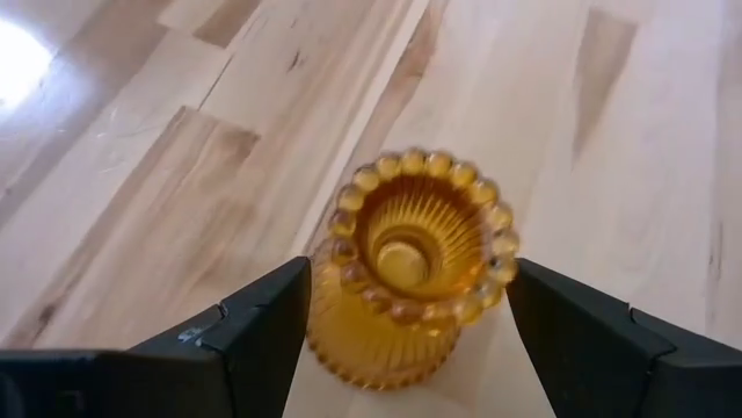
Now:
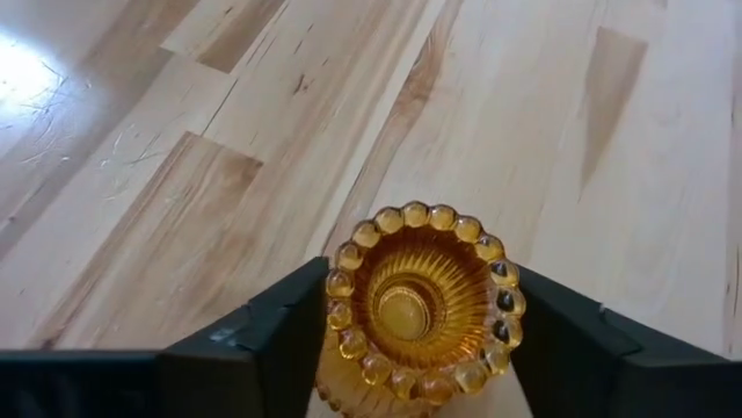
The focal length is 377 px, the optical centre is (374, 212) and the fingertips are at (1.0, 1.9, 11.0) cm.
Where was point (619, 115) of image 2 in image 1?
[610, 93]
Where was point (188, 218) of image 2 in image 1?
[186, 189]
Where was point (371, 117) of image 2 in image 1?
[367, 93]
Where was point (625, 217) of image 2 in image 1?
[615, 193]
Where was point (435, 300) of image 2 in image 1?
[432, 252]
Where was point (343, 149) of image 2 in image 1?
[339, 123]
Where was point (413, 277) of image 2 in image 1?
[411, 230]
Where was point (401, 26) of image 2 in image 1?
[396, 4]
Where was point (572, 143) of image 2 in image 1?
[564, 119]
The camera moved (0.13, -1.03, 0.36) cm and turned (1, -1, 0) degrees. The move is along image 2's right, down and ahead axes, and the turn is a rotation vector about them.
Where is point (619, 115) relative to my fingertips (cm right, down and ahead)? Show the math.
Same point in image 1: (610, 93)
Lens distortion: small
Without the rotation = (610, 93) rotated by (-1, 1, 0) degrees = (618, 99)
Parallax in y = 99 - 115 = -16 px
Pixels from centre = 99 - 212 = -113 px
Depth = (focal length × move down - pixels from centre × move ahead) / parallax = (377 × (-1.03) - (-113) × 0.36) / (-16) = (-388.31 - (-40.68)) / (-16) = -347.63 / (-16) = 21.7 cm
Right of the camera ≈ 14.3 cm
Down from the camera ≈ -5.7 cm
Offset = (right, down, depth) - fingertips = (14.3, -5.7, 21.7) - (1.0, 1.9, 11.0) = (13.3, -7.6, 10.7) cm
Between the fingers? no
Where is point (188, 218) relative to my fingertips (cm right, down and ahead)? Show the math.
Same point in image 1: (186, 189)
Lens distortion: small
Without the rotation = (186, 189) rotated by (-1, 1, 0) degrees = (194, 196)
Parallax in y = 196 - 218 = -22 px
Pixels from centre = 196 - 212 = -16 px
Depth = (focal length × move down - pixels from centre × move ahead) / parallax = (377 × (-1.03) - (-16) × 0.36) / (-22) = (-388.31 - (-5.76)) / (-22) = -382.55 / (-22) = 17.4 cm
Right of the camera = (x - centre x) × depth / focal length = (188 - 374) × 17.4 / 377 = -8.6 cm
Down from the camera = (y - centre y) × depth / focal length = (218 - 212) × 17.4 / 377 = 0.3 cm
Offset = (right, down, depth) - fingertips = (-8.6, 0.3, 17.4) - (1.0, 1.9, 11.0) = (-9.6, -1.6, 6.4) cm
Between the fingers? no
